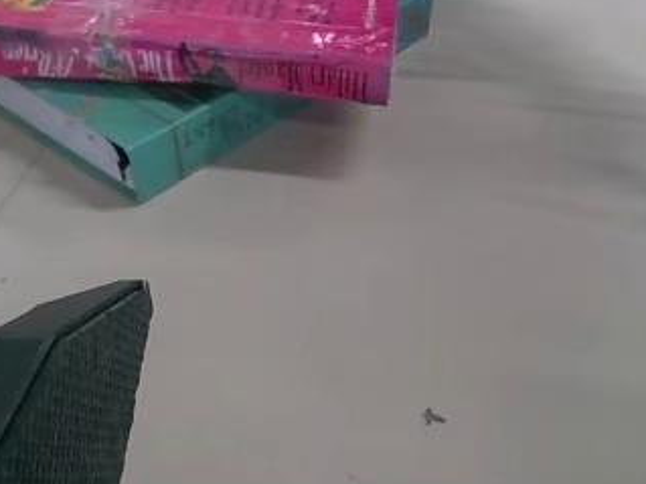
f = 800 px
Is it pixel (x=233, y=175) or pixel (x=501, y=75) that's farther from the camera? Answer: pixel (x=501, y=75)
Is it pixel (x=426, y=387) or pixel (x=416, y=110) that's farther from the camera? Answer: pixel (x=416, y=110)
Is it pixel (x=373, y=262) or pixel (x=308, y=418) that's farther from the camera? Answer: pixel (x=373, y=262)
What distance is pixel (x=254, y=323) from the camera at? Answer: ~0.315 metres
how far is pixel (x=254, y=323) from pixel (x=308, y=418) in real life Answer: ~0.051 metres
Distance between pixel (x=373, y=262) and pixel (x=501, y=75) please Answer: ~0.179 metres
